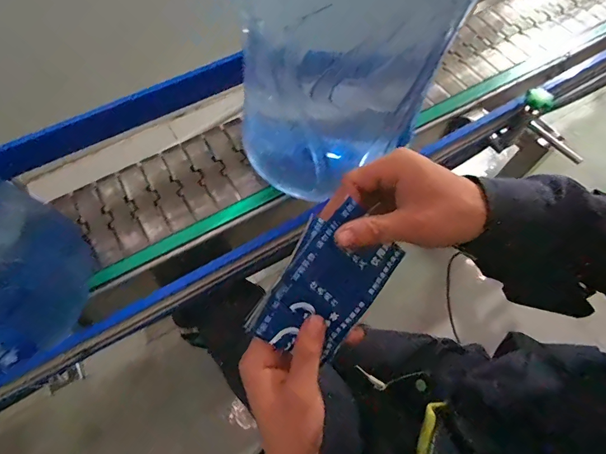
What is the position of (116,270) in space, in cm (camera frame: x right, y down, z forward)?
(-26.8, 6.2, 50.3)

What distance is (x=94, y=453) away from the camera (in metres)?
0.918

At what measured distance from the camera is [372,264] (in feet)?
1.007

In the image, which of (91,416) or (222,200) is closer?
(222,200)

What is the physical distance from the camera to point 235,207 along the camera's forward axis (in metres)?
0.568

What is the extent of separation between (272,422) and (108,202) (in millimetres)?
444

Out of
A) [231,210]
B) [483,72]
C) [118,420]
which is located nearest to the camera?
[231,210]

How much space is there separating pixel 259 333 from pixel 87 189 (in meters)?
0.461

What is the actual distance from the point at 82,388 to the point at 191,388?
12.67 inches

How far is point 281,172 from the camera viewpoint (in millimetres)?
540

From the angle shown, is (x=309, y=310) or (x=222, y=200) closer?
(x=309, y=310)

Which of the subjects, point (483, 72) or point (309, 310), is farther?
point (483, 72)

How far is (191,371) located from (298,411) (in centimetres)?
102.6

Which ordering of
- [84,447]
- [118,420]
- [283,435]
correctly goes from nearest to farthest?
[283,435]
[84,447]
[118,420]

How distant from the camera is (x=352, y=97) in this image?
459 mm

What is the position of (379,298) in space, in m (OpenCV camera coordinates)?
(0.298, 0.286, 1.495)

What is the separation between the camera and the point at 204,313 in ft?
1.972

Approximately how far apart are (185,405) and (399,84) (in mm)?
1116

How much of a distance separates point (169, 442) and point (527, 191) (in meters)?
1.169

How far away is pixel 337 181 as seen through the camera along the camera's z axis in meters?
0.518

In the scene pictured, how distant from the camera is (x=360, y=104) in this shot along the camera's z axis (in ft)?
1.519

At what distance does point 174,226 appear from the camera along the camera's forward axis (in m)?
0.551

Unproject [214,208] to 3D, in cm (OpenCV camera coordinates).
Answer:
(-14.0, -2.9, 56.8)
